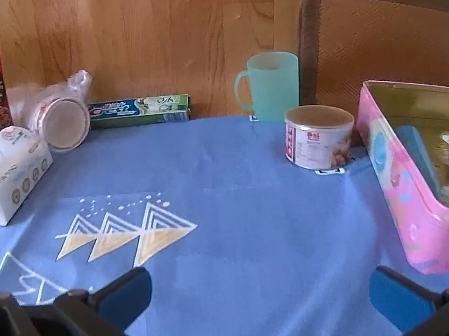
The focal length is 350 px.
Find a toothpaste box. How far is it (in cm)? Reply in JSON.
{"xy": [156, 109], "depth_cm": 55.9}
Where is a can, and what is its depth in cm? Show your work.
Location: (317, 130)
Opposite edges: (285, 137), (351, 137)
Span in the image = 351 - 285 = 66 px
True span ≈ 8.1 cm
Depth = focal length * true span / span in the image = 350 * 8.1 / 66 = 43.0 cm
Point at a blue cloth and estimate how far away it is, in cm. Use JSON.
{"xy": [268, 282], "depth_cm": 27.6}
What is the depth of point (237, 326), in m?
0.24
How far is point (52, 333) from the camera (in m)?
0.08
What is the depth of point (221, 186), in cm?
39.5
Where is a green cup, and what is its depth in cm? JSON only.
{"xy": [270, 71], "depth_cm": 50.9}
